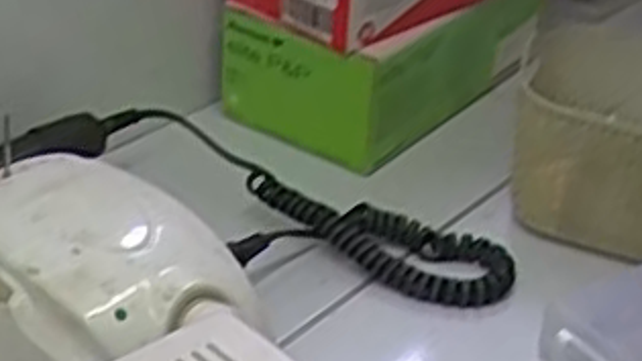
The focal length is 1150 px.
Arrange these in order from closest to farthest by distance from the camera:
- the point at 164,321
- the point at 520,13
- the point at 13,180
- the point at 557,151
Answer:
the point at 164,321, the point at 13,180, the point at 557,151, the point at 520,13

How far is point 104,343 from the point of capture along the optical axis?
0.439 meters

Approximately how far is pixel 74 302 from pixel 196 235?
6.6cm

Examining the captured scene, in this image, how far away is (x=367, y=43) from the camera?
65.4cm

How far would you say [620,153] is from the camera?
23.25 inches

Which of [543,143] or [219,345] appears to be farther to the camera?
[543,143]

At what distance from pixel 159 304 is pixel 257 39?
273 mm

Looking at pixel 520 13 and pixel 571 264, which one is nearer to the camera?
pixel 571 264

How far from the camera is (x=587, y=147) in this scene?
1.966 ft

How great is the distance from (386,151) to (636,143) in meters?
0.163

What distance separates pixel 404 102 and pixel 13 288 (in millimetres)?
314

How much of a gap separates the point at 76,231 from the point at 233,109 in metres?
0.267

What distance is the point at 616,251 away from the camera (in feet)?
2.034

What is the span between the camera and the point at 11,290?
17.87 inches

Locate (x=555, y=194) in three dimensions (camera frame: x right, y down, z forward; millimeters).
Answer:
(127, 8, 623)

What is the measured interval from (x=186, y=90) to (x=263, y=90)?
0.176ft

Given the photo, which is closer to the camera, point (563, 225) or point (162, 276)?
point (162, 276)

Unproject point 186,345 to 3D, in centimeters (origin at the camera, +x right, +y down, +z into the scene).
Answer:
(-4.7, 5.8, 40.0)

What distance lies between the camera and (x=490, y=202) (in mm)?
659

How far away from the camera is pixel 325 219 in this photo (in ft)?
1.964

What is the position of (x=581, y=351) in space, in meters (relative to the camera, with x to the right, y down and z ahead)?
(0.116, 0.076, 0.512)

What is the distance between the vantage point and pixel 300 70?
674 mm

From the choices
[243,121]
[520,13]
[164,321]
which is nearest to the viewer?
[164,321]
